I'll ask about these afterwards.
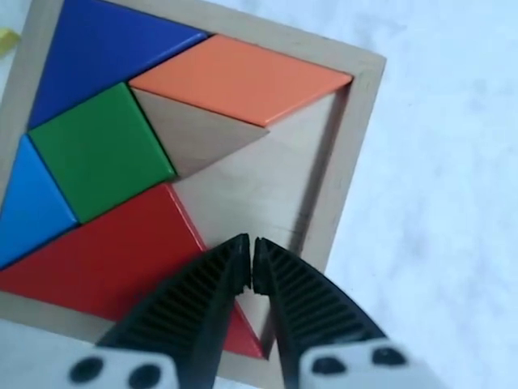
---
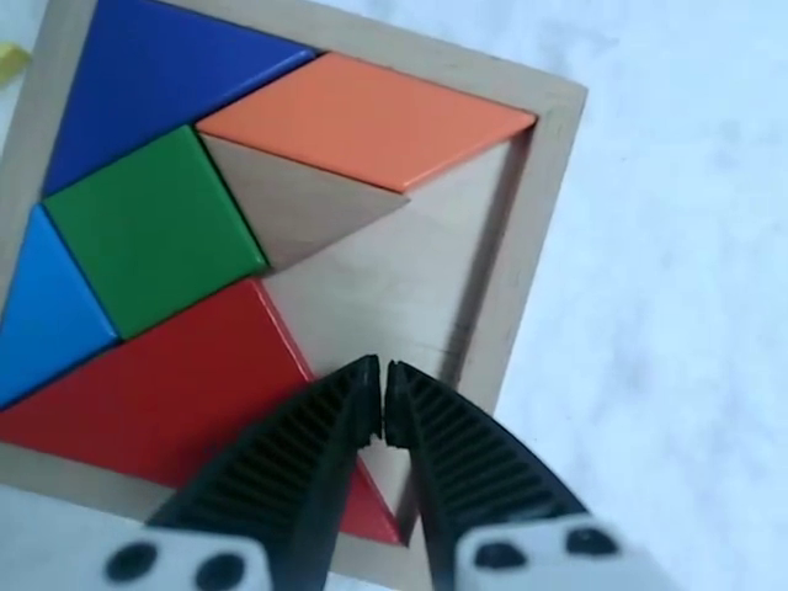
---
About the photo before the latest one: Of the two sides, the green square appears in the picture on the left.
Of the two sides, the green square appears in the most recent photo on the left.
